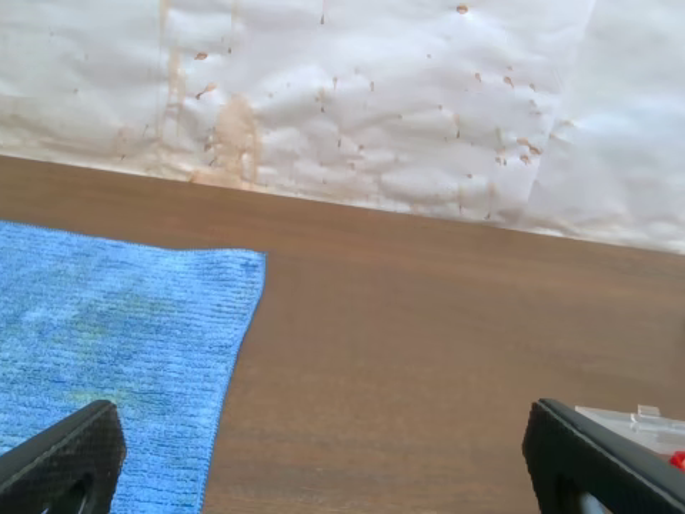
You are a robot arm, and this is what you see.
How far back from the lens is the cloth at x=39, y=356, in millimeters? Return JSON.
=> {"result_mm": 298}
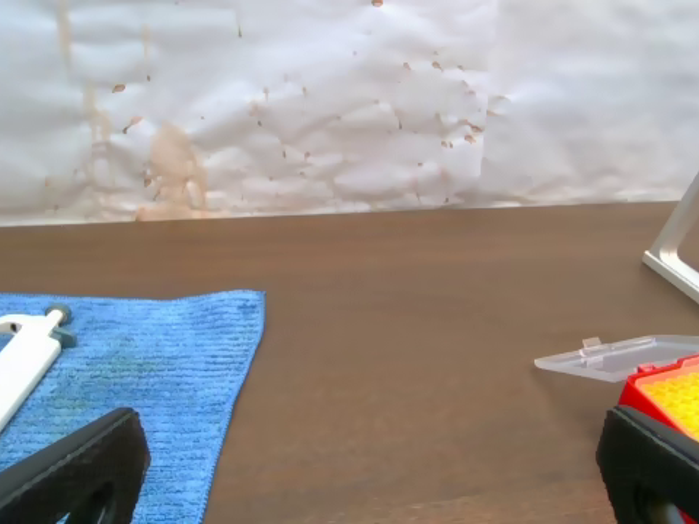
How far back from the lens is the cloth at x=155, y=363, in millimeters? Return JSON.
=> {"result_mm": 355}
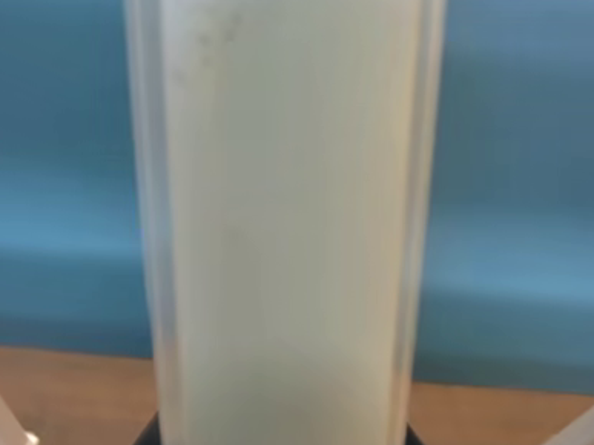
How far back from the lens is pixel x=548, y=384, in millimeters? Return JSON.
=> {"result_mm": 87}
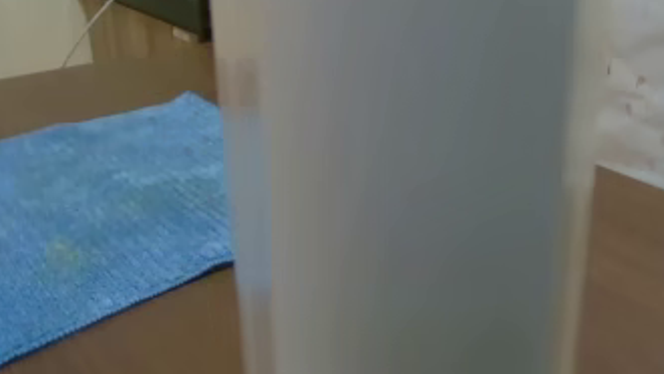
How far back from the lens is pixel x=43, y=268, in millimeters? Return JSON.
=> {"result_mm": 416}
